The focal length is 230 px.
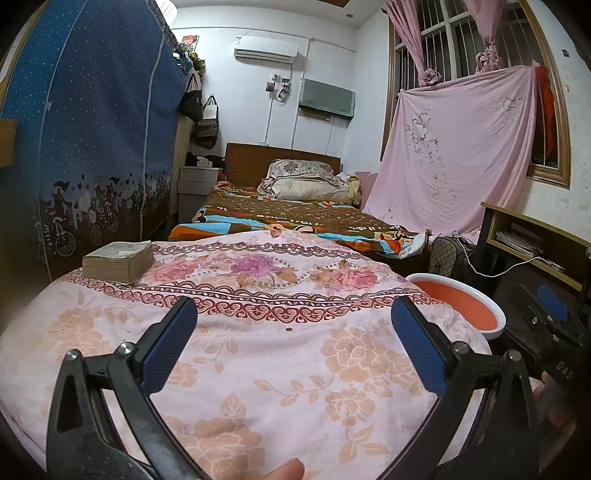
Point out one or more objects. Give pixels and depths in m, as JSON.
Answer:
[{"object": "pink floral cloth", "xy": [258, 355], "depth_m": 0.177}]

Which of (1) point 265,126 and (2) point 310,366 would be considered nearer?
(2) point 310,366

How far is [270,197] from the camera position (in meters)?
2.12

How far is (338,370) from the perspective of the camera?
155 millimetres

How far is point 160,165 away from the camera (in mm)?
1351

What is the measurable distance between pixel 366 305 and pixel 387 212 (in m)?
1.66

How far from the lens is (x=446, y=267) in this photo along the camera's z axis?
2.774ft

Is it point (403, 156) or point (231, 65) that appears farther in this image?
point (231, 65)

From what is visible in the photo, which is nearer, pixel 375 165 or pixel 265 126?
pixel 375 165

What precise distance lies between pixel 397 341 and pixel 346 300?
0.315 ft

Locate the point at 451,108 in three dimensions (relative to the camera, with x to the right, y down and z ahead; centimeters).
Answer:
(110.5, -88.0, 109.6)

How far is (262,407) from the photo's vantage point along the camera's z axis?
0.400 ft

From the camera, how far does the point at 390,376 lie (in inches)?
5.79

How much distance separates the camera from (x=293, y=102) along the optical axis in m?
2.47

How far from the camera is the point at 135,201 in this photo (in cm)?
101.9

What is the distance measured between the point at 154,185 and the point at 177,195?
80.9cm

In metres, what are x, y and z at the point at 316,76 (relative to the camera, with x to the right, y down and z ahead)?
(0.321, -2.055, 2.408)

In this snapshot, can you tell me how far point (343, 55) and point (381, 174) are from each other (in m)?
2.00
